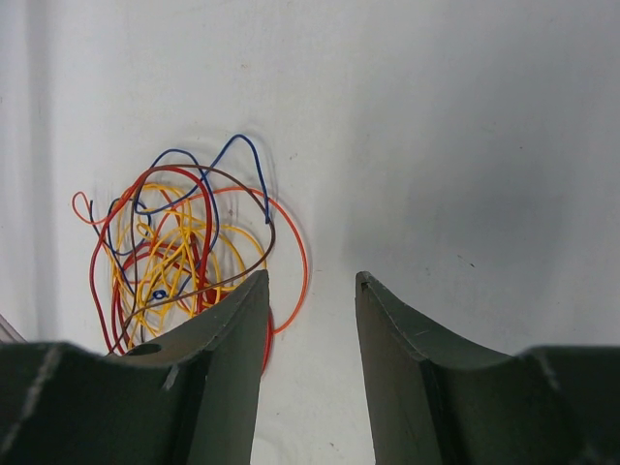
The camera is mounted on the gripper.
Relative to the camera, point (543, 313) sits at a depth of 13.7 centimetres.
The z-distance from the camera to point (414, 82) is 15.9 centimetres.
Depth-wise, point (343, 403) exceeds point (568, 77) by 7.0 centimetres.
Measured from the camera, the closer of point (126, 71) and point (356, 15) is point (356, 15).
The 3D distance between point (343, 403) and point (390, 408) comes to 12.7 centimetres.
